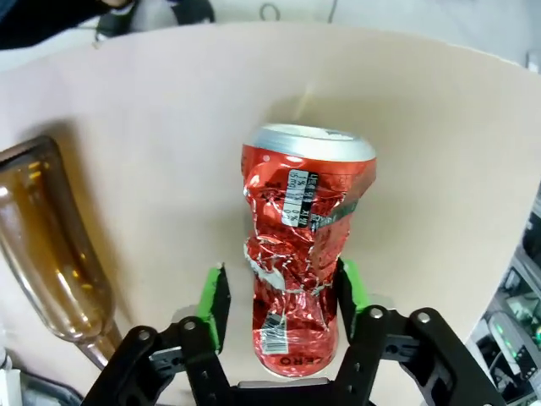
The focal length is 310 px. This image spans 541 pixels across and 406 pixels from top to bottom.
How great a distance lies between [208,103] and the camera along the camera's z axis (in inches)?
5.29

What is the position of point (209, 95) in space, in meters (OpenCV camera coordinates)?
(-0.028, -0.052, 0.133)

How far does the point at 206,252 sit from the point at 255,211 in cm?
7.5

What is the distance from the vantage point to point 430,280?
191 mm

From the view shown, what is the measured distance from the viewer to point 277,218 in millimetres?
109

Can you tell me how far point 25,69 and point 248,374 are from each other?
0.908 feet

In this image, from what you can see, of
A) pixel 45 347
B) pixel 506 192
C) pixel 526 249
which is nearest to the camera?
pixel 506 192

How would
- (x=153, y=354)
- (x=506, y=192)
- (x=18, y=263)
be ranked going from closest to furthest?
(x=153, y=354), (x=18, y=263), (x=506, y=192)

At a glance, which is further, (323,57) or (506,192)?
(506,192)

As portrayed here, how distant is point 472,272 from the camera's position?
190 mm

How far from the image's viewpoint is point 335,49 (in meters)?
0.123

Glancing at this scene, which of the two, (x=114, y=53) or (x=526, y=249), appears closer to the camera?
(x=114, y=53)

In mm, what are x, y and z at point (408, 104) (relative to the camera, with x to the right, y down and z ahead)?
(68, -51, 135)

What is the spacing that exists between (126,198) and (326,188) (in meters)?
0.113

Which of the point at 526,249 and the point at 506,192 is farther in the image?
the point at 526,249

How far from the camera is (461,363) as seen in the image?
2.82 inches

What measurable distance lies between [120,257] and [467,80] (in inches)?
8.87

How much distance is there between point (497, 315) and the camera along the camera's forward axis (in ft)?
3.909

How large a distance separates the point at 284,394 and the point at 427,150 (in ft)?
0.441

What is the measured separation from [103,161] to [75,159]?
0.019m

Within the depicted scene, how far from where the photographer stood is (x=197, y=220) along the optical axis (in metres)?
0.165

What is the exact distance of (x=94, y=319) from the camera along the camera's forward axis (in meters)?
0.151

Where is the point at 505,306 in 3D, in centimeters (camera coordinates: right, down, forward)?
(115.9, 48.0, 115.2)
